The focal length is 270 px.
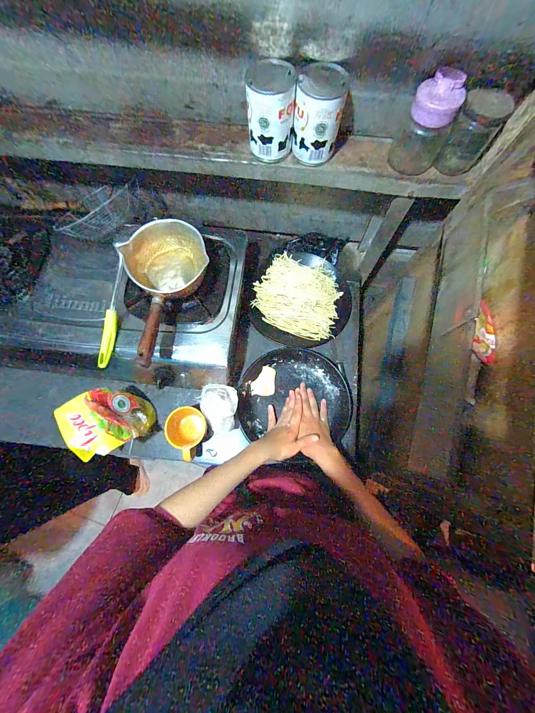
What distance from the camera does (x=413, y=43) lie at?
364 mm

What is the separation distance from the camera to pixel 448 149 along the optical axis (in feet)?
1.44

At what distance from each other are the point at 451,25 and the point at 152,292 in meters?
0.57

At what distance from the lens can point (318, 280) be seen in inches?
27.16

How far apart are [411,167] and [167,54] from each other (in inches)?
16.99

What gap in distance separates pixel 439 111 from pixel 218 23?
33.4 cm

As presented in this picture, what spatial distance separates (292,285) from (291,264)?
0.185 feet

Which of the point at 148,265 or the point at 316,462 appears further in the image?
the point at 148,265

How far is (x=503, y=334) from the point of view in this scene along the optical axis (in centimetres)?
34.7

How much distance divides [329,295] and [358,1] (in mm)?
456

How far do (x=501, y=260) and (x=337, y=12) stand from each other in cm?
39.1

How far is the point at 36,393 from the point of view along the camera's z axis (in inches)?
26.31

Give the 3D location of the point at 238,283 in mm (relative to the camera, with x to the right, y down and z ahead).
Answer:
(-63, -162, 597)

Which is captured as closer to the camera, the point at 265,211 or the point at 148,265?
the point at 148,265

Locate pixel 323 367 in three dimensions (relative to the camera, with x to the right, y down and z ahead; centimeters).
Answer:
(13.4, 2.6, 64.1)

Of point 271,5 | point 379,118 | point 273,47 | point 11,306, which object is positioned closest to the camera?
point 271,5

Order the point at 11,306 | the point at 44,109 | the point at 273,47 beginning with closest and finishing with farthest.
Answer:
1. the point at 273,47
2. the point at 44,109
3. the point at 11,306

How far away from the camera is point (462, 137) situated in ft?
1.39

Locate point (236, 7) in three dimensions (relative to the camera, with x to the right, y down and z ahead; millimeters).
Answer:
(-41, -461, 357)

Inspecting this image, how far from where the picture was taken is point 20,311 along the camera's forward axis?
0.61m

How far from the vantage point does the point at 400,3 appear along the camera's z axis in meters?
0.34

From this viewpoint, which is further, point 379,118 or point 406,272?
point 406,272

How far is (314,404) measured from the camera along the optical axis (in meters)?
0.61
